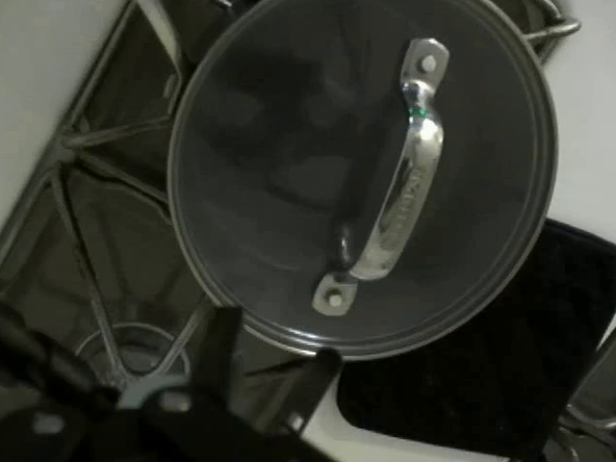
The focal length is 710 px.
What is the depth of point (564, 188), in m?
0.455
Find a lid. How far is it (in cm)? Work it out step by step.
Position in the image: (297, 117)
Endpoints: (169, 162), (554, 162)
Size in the image = 554 - 169 = 385 px
True size ≈ 16.7 cm
Depth = focal length · true size / size in the image = 710 · 16.7 / 385 = 30.8 cm
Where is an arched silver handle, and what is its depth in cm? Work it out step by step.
Position in the image: (425, 60)
Endpoints: (345, 313), (446, 48)
Size in the image = √((446 - 345)² + (313 - 48)²) = 284 px
True size ≈ 11.6 cm
Depth = focal length · true size / size in the image = 710 · 11.6 / 284 = 29.0 cm
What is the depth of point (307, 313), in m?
0.317
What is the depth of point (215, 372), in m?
0.127
